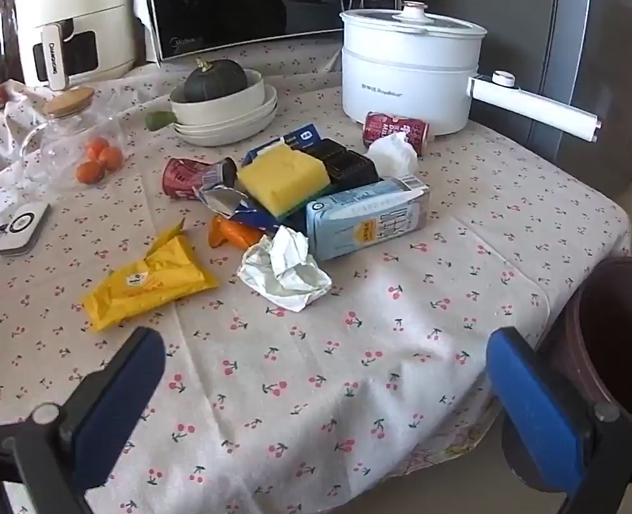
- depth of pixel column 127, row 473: 21 cm.
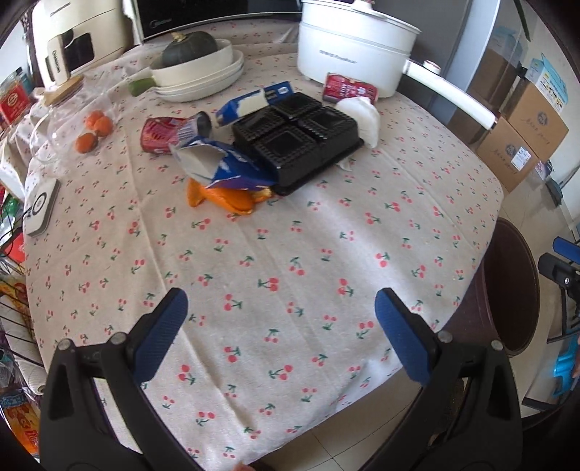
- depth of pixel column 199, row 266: 19 cm.
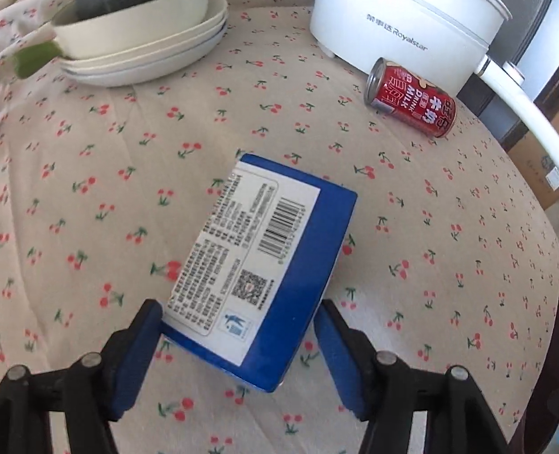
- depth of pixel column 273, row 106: 20 cm.
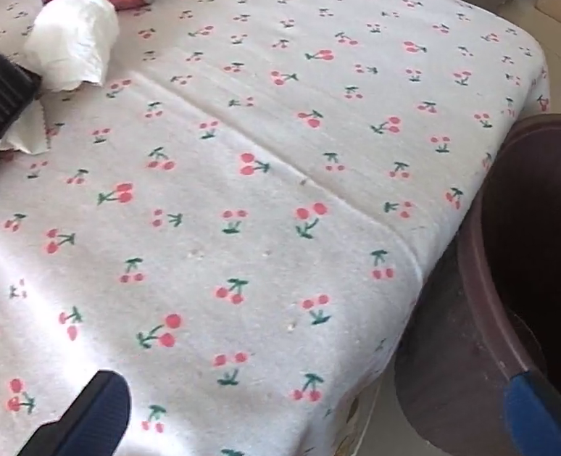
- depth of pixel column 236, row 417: 14 cm.
